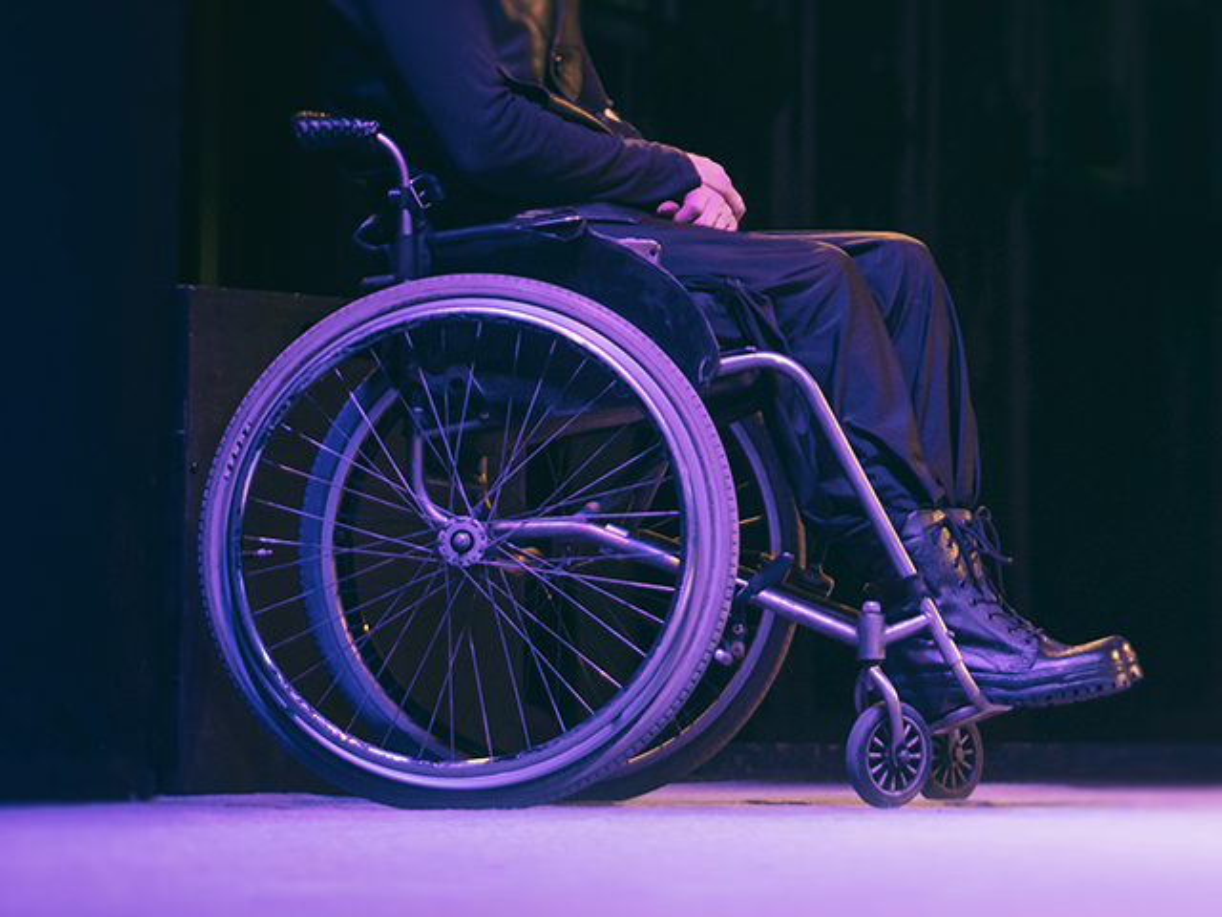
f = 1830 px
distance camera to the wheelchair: 2.08 m
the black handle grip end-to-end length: 0.10 m
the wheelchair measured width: 0.71 m
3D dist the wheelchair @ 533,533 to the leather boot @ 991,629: 0.52 m
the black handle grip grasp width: 0.03 m
